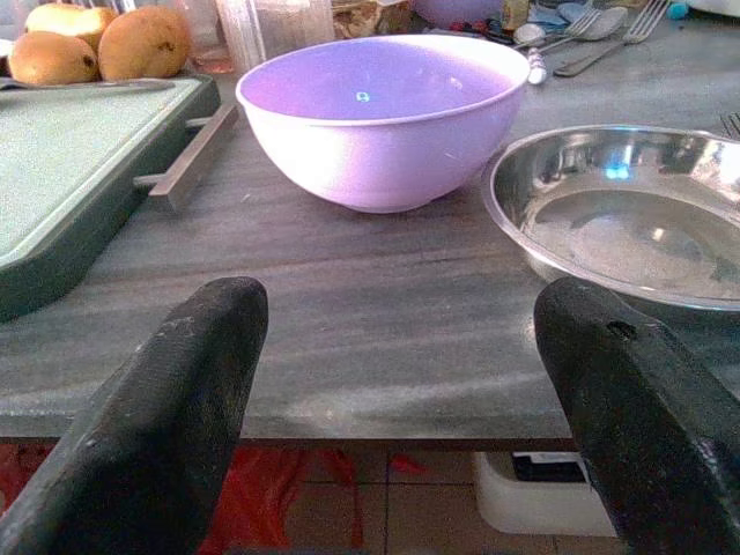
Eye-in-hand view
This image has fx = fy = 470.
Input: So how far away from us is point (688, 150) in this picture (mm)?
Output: 220 mm
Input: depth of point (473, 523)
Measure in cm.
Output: 79.1 cm
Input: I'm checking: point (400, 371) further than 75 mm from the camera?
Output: Yes
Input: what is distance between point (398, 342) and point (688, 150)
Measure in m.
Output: 0.171 m
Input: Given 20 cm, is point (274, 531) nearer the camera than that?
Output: No
